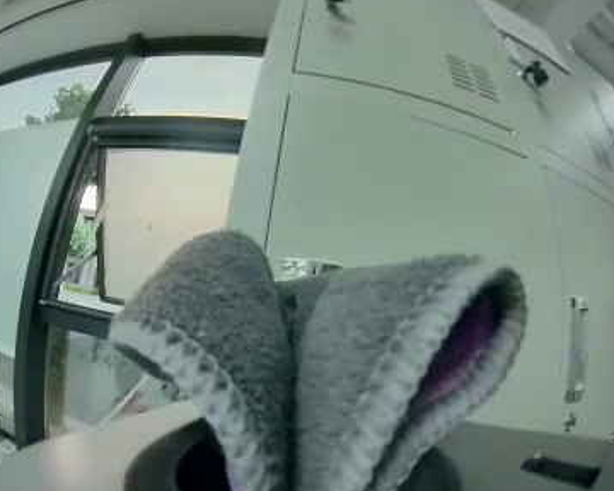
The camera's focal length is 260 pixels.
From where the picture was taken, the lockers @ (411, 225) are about 192 millimetres away.
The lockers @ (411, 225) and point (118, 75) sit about 1634 millimetres from each other.
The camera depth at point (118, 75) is 1037 millimetres.
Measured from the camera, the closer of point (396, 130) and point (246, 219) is point (246, 219).
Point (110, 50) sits 1117 millimetres from the camera.
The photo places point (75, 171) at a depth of 872 millimetres.
